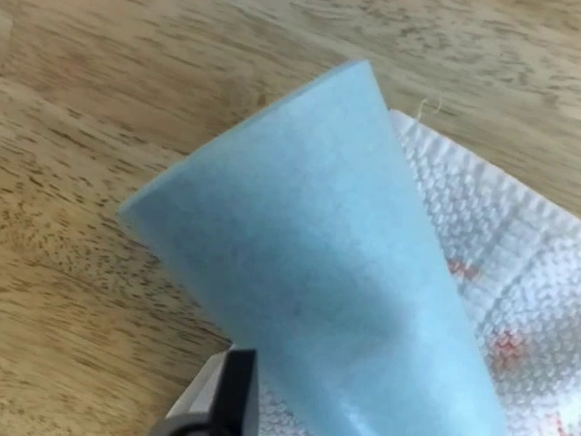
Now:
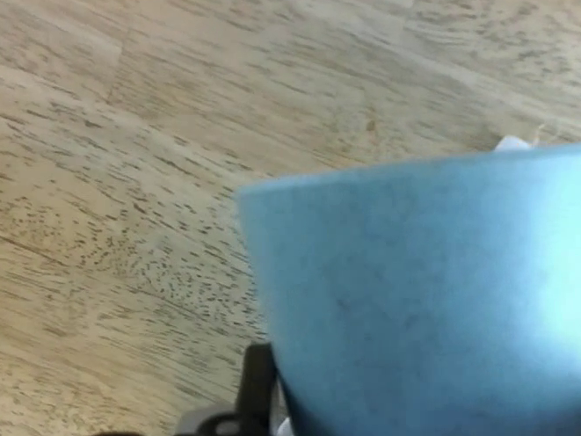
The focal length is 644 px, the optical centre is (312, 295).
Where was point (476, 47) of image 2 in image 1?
[361, 22]
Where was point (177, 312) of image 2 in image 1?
[76, 285]
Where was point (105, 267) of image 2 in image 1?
[2, 240]
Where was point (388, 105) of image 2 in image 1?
[278, 78]
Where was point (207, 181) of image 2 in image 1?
[102, 154]
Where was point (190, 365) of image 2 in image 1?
[90, 338]
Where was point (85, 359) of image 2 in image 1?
out of view
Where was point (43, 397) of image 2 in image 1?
out of view
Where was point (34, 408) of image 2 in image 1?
out of view
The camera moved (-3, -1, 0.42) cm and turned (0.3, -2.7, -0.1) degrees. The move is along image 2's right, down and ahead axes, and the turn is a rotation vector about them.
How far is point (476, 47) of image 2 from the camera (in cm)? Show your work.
Same point in image 1: (361, 22)
Lens distortion: small
Corrected for the turn = (361, 22) rotated by (-0.3, 2.7, 0.1) degrees = (392, 25)
Shift in x = 392 − 476 = -84 px
Pixels from centre = 392 − 312 = 80 px
Depth = (focal length × move right − pixels from centre × move ahead) / shift = (644 × (-3) − 80 × 0.42) / (-84) = (-1932 − 33.6) / (-84) = -1965.6 / (-84) = 23.4 cm
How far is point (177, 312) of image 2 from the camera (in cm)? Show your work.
Same point in image 1: (76, 285)
Lens distortion: small
Corrected for the turn = (76, 285) rotated by (-0.3, 2.7, 0.1) degrees = (110, 288)
Shift in x = 110 − 177 = -67 px
Pixels from centre = 110 − 312 = -202 px
Depth = (focal length × move right − pixels from centre × move ahead) / shift = (644 × (-3) − (-202) × 0.42) / (-67) = (-1932 − (-84.84)) / (-67) = -1847.16 / (-67) = 27.6 cm
